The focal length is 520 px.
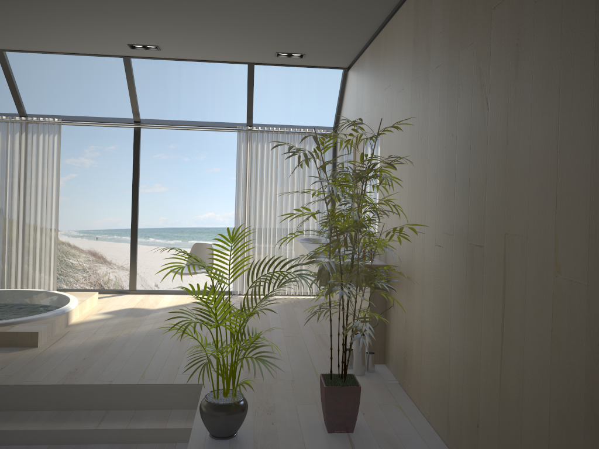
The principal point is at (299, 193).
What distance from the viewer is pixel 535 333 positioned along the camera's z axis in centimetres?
193

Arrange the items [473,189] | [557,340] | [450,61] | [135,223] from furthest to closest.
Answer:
1. [135,223]
2. [450,61]
3. [473,189]
4. [557,340]

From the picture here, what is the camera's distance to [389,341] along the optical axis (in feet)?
12.8

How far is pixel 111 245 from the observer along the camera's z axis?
15.9 m

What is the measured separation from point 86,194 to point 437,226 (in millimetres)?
14441

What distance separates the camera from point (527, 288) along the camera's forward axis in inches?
78.7

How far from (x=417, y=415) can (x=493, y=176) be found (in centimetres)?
162

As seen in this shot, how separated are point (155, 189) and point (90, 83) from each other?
369cm

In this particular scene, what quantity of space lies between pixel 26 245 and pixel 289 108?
37.4 ft

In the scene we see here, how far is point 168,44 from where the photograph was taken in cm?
518

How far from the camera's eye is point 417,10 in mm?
3455

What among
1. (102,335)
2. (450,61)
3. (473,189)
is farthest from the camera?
(102,335)

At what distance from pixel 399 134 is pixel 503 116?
1.57 m

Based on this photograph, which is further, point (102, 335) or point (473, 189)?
point (102, 335)

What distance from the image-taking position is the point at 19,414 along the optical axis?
3338 millimetres

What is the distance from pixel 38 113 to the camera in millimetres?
14719

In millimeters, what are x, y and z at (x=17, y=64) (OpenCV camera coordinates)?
(-7795, -3584, 14331)

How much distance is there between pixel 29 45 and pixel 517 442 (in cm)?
556

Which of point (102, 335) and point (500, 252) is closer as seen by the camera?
point (500, 252)

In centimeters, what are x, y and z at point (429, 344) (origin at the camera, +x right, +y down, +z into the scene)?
(76, 89, 305)

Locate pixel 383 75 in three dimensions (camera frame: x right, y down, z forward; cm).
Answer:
(70, -99, 433)

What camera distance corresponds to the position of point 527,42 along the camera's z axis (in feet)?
6.74

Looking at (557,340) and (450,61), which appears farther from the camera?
(450,61)
